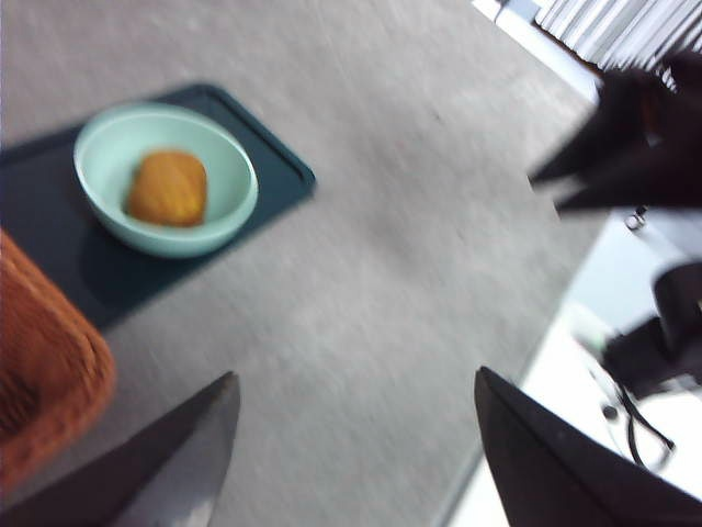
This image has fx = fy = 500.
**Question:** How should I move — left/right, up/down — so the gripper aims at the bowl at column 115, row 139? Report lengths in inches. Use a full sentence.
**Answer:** The alignment correction needed for the bowl at column 115, row 139 in the gripper's own frame is 7.3 in left and 1.1 in up.

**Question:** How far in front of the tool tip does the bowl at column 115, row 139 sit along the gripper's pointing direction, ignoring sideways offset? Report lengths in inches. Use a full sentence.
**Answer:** The bowl at column 115, row 139 lies ahead of the gripper tips, along the gripper axis, by 11.0 in.

